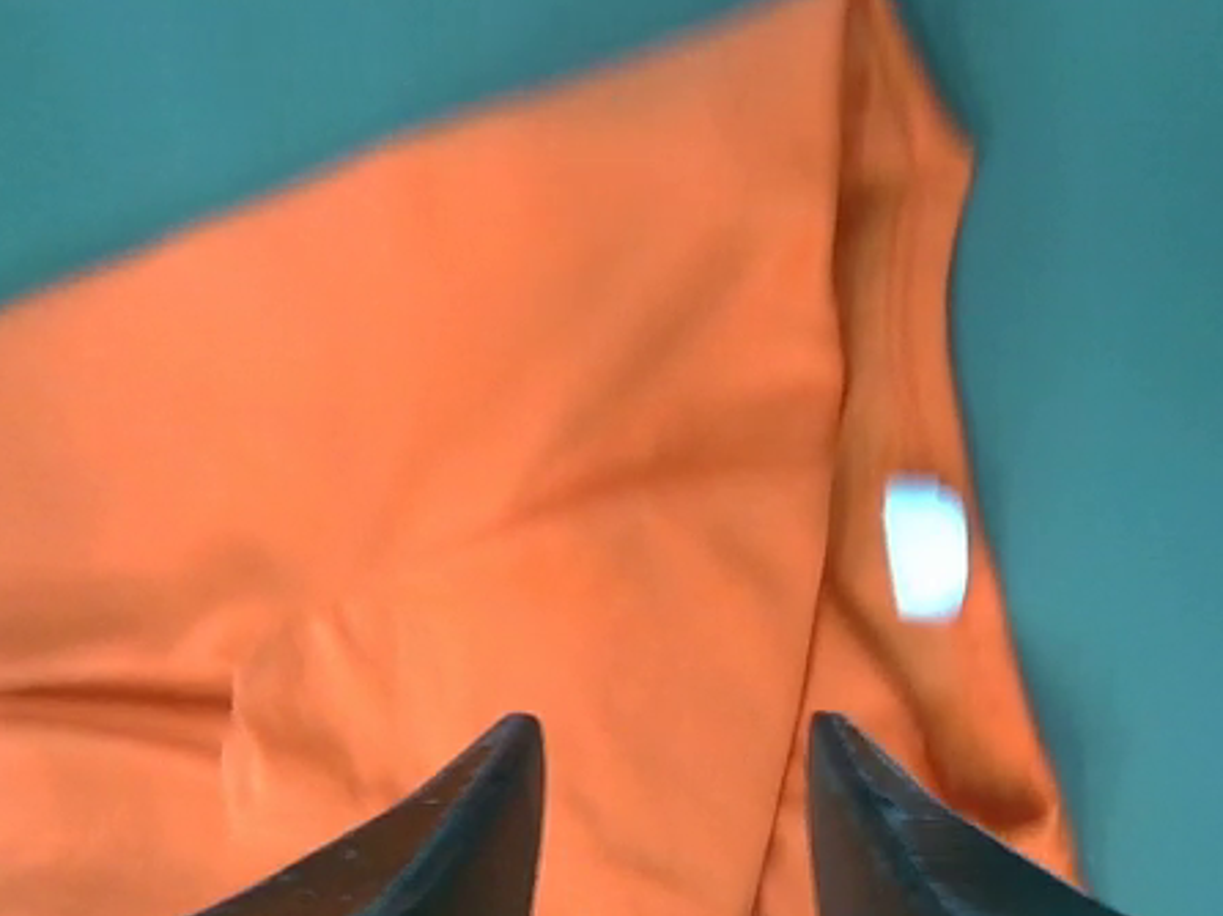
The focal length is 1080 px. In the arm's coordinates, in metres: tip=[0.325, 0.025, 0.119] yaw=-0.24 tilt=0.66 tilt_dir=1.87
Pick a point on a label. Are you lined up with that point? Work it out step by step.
Label: pixel (925, 547)
Where the gripper would land if lowered straight down: (845, 545)
Gap right in the image ≈ 0.018 m
Gap up in the image ≈ 0.002 m
Image right, in the arm's axes = (cos(yaw), sin(yaw)) = (cos(-0.24), sin(-0.24)) = (0.971, -0.238)
Image up, in the arm's axes = (-sin(yaw), cos(yaw)) = (0.238, 0.971)
Move = gap right × image right + gap up × image up = 0.018 × (0.971, -0.238) + 0.002 × (0.238, 0.971) = (0.018, -0.002) m
New position = tip + move = (0.325, 0.025) + (0.018, -0.002) = (0.343, 0.023) m
Distance to move = √(0.018² + (-0.002)²) = 0.018 m
Lined up (within 0.02 m)? 0.018 < 0.02, so yes
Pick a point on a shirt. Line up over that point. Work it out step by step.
Shirt: pixel (453, 525)
Where the gripper would land if lowered straight down: (845, 545)
Gap right in the image ≈ -0.098 m
Gap up in the image ≈ -0.004 m
Image right, in the arm's axes = (cos(yaw), sin(yaw)) = (cos(-0.24), sin(-0.24)) = (0.971, -0.238)
Image up, in the arm's axes = (-sin(yaw), cos(yaw)) = (0.238, 0.971)
Move = gap right × image right + gap up × image up = -0.098 × (0.971, -0.238) + (-0.004) × (0.238, 0.971) = (-0.096, 0.019) m
New position = tip + move = (0.325, 0.025) + (-0.096, 0.019) = (0.229, 0.044) m
Distance to move = √((-0.096)² + 0.019²) = 0.098 m
Lined up already (within 0.02 m)? 0.098 ≥ 0.02, so no
